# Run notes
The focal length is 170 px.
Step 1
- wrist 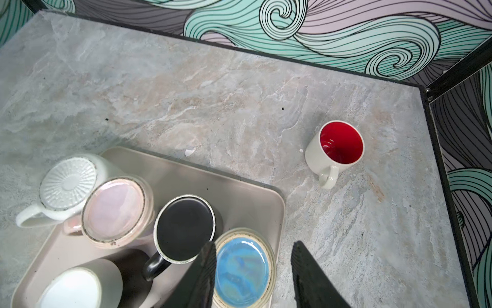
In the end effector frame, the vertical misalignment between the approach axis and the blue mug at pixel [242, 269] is 11.7 centimeters down.
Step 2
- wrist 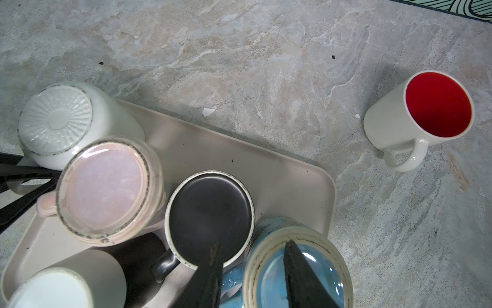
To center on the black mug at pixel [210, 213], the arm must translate left.
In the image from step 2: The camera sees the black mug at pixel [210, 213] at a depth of 15.9 centimeters.
